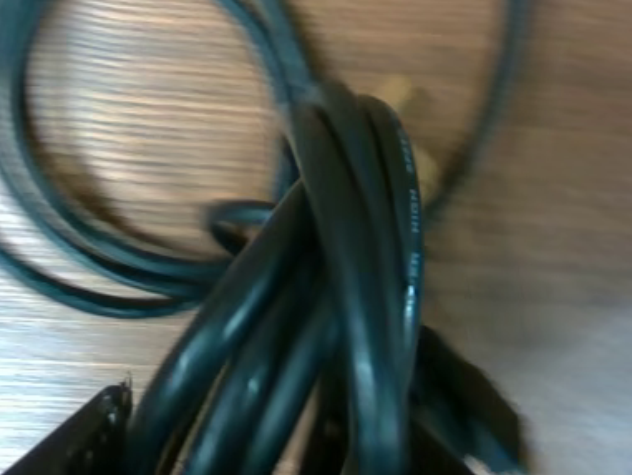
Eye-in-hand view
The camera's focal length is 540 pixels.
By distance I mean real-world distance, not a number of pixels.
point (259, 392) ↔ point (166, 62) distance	4.2 inches
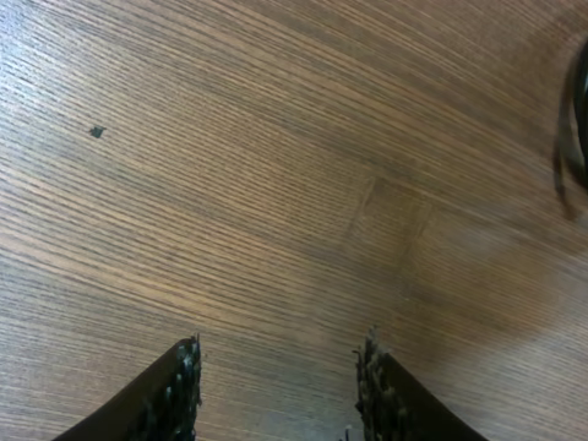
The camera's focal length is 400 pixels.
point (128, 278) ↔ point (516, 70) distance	8.8 inches
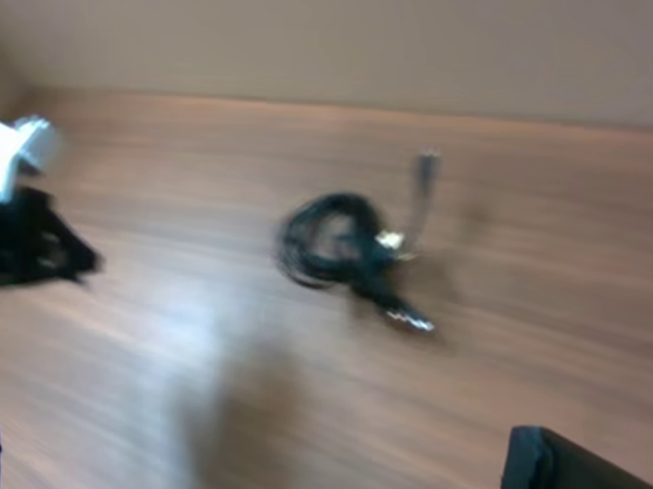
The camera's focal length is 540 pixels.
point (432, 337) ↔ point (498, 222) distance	5.3 inches
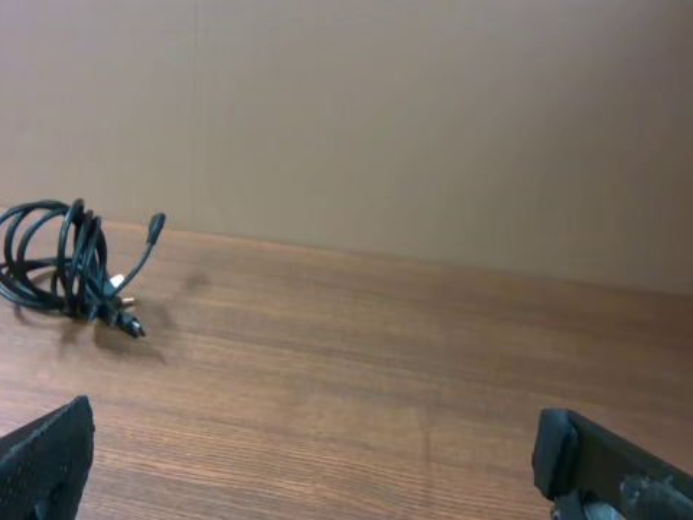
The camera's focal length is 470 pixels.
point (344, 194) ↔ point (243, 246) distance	5.8 inches
